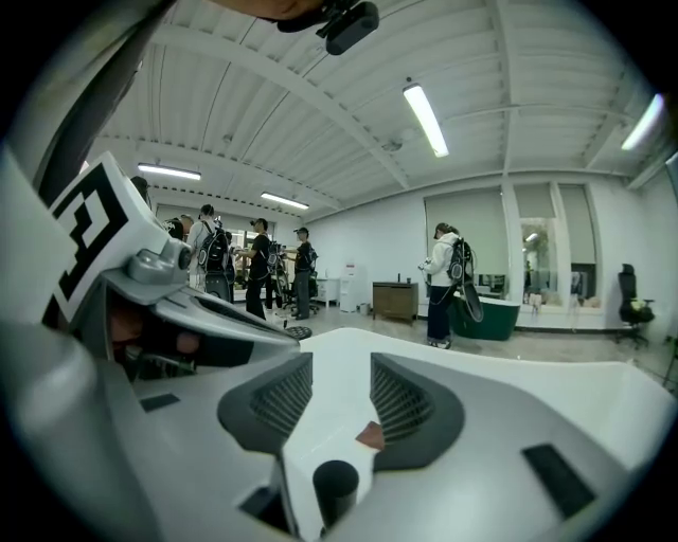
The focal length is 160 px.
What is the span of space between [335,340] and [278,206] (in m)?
4.748

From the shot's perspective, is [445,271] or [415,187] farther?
[415,187]

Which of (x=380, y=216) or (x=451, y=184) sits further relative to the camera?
(x=380, y=216)

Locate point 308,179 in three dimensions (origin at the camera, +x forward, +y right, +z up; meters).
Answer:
(3.065, -0.651, 1.986)

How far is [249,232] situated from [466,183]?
5.616 meters

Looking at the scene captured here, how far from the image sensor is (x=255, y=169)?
2491mm

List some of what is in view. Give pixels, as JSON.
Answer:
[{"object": "cylinder", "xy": [334, 485]}]

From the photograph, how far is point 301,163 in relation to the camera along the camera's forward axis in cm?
252.3

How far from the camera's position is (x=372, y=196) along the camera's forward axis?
351.1cm

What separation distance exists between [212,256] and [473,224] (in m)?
4.123

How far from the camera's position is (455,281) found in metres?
1.529

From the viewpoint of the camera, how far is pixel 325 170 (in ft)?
9.137

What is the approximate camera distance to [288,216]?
4.884 m

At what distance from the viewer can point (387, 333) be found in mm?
2322

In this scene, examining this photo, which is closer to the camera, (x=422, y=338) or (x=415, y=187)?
(x=422, y=338)

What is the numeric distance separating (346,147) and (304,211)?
295.8cm

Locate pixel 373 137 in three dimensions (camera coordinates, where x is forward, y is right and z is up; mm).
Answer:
(1890, 487, 1983)

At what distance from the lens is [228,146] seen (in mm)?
1836
